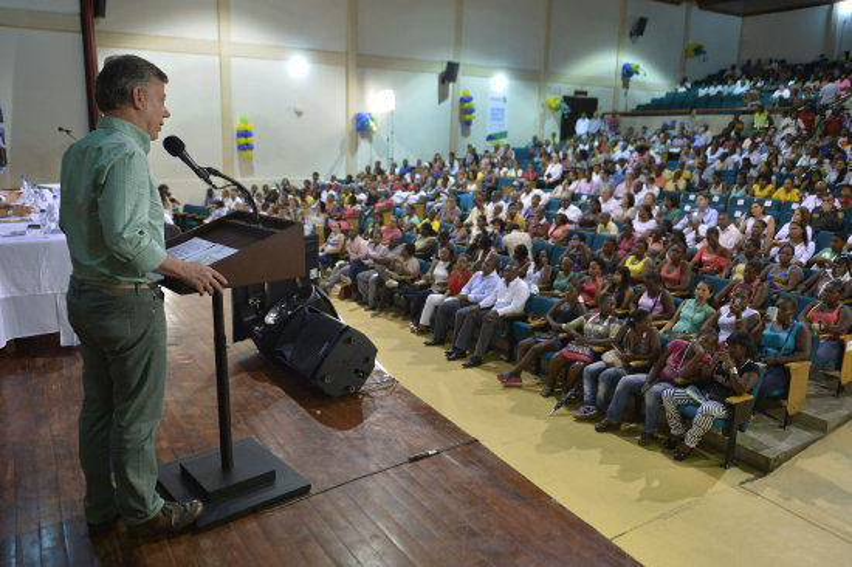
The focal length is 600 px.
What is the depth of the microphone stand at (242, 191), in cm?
208.6
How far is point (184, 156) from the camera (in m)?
1.987
